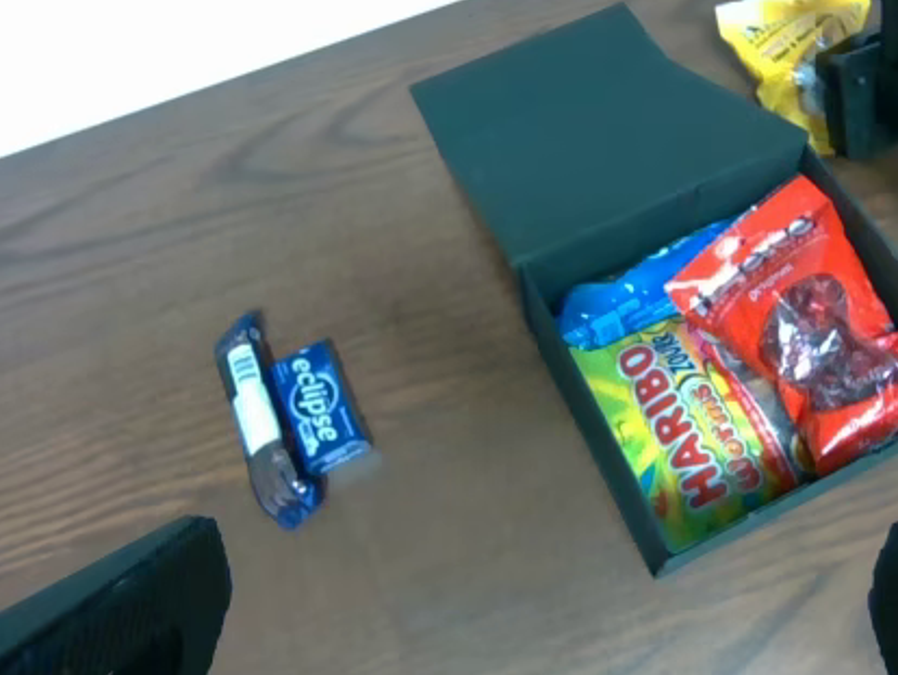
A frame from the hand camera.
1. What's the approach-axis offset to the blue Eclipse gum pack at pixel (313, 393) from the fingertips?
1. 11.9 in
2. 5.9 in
1. 11.9 in
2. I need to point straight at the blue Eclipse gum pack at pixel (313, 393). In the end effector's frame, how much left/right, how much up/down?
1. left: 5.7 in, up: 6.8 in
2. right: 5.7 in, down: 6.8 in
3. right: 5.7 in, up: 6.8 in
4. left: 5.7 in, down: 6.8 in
4. left: 5.7 in, down: 6.8 in
